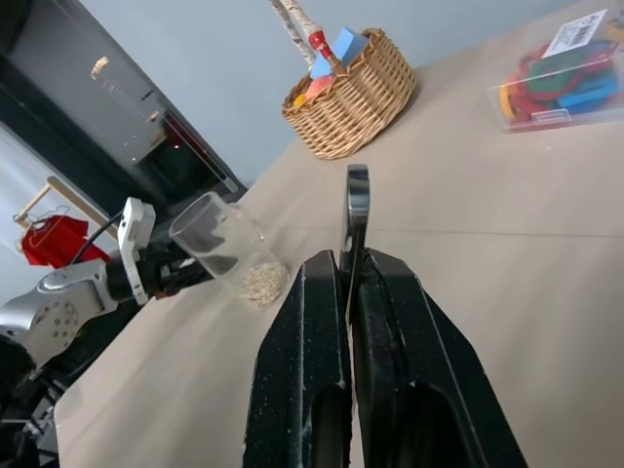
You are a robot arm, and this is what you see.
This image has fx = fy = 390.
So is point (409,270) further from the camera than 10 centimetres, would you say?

No

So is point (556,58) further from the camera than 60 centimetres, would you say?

No

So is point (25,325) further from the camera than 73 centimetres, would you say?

No

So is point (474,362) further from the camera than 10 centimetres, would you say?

No

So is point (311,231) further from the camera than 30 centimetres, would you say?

Yes

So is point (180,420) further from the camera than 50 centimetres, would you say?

No

